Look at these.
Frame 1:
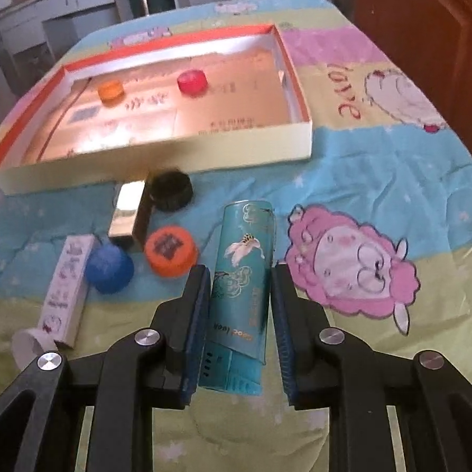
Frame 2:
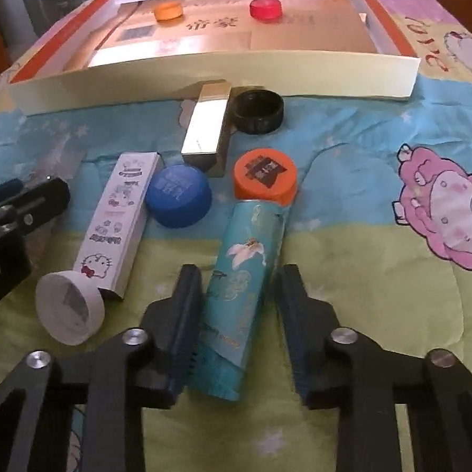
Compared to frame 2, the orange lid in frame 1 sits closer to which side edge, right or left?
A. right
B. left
B
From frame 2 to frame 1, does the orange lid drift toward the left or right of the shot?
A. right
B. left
B
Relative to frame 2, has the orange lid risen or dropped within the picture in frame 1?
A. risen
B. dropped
B
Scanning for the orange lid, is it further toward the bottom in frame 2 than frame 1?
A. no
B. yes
A
